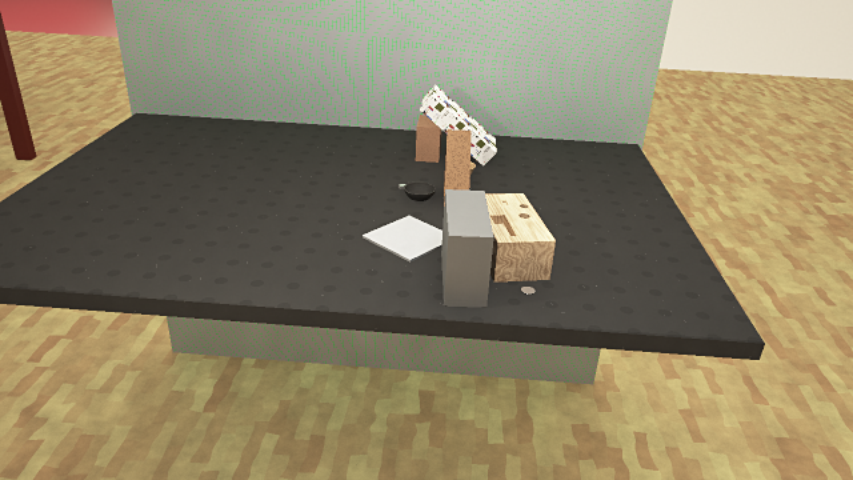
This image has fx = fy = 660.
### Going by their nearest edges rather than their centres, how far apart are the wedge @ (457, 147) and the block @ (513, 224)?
68 millimetres

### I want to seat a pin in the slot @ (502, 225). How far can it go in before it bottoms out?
14 millimetres

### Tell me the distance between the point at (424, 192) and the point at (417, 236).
172 millimetres

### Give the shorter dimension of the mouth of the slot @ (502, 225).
23 millimetres

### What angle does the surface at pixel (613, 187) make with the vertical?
90°

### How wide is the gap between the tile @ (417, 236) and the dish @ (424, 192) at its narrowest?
61 millimetres

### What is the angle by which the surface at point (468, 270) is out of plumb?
0°

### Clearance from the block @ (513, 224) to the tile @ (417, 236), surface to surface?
28 millimetres

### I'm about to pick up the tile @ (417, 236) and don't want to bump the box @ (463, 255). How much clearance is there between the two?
14 millimetres

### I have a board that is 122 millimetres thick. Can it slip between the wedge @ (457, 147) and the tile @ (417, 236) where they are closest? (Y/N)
N

